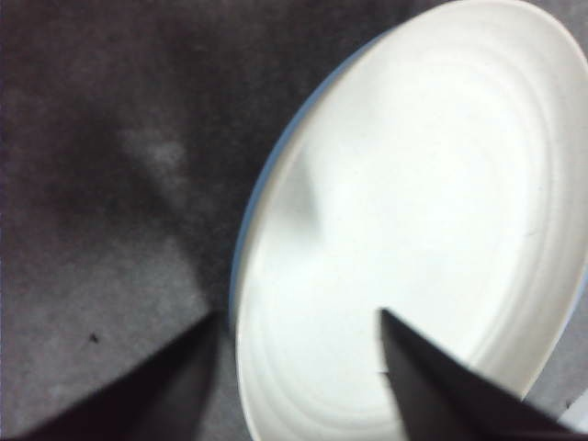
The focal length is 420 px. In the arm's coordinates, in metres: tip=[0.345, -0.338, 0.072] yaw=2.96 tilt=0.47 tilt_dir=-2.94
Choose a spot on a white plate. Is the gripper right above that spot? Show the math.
White plate: pixel (421, 192)
Where the gripper would land: (265, 287)
Error right in the image ≈ 0.074 m
Error up in the image ≈ 0.031 m
Image right, in the arm's axes = (cos(yaw), sin(yaw)) = (cos(2.96), sin(2.96)) = (-0.984, 0.181)
Image up, in the arm's axes = (-sin(yaw), cos(yaw)) = (-0.181, -0.984)
Move = error right × image right + error up × image up = 0.074 × (-0.984, 0.181) + 0.031 × (-0.181, -0.984) = (-0.078, -0.017) m
Goal = tip + move = (0.345, -0.338) + (-0.078, -0.017) = (0.267, -0.355) m
Length of the move = √((-0.078)² + (-0.017)²) = 0.080 m
Lined up (within 0.02 m)? 0.080 ≥ 0.02, so no
